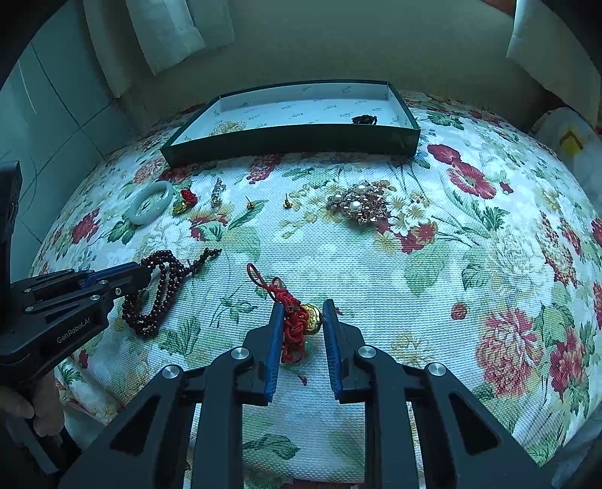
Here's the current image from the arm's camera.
Out of the surface at (359, 360) and the surface at (269, 281), closest to the camera is the surface at (359, 360).
From where the picture was taken, the surface at (432, 367) is about six centimetres away.
Between the surface at (189, 126) and the surface at (120, 289), the object deeper in the scene is the surface at (189, 126).
As far as I can tell, the surface at (323, 65) is forty-six centimetres from the camera.
A straight line from the surface at (269, 281) to the surface at (323, 65) would be sixty centimetres long.
The vector from the surface at (120, 289) to the surface at (189, 126) has a length of thirty centimetres.
